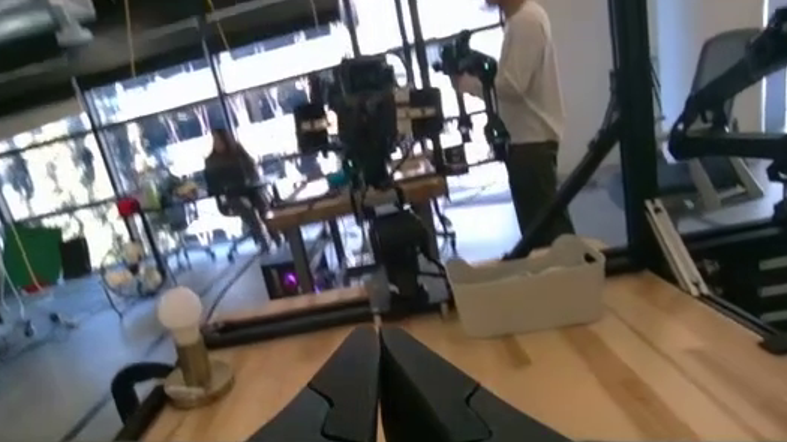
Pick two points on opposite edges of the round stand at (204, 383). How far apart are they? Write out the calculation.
Real size ≈ 9.4 cm
Opposite edges: (165, 393), (233, 376)
Size in pixels = √((233 - 165)² + (393 - 376)²) = 70 px
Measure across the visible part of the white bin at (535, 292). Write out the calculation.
Real size ≈ 18.2 cm
Opposite edges: (457, 303), (603, 273)
Size in pixels = √((603 - 457)² + (303 - 273)²) = 149 px
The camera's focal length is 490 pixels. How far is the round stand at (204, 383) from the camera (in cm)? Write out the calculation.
Depth = focal length · real size / size in pixels = 490 · 9.4 / 70 = 65.8 cm
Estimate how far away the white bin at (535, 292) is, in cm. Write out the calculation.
Depth = focal length · real size / size in pixels = 490 · 18.2 / 149 = 59.9 cm
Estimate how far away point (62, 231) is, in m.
4.677
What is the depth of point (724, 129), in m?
0.837
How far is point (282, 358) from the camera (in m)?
0.739
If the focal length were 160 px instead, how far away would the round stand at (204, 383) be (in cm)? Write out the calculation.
Depth = focal length · real size / size in pixels = 160 · 9.4 / 70 = 21.5 cm
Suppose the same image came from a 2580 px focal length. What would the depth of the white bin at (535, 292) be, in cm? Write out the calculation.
Depth = focal length · real size / size in pixels = 2580 · 18.2 / 149 = 315.1 cm
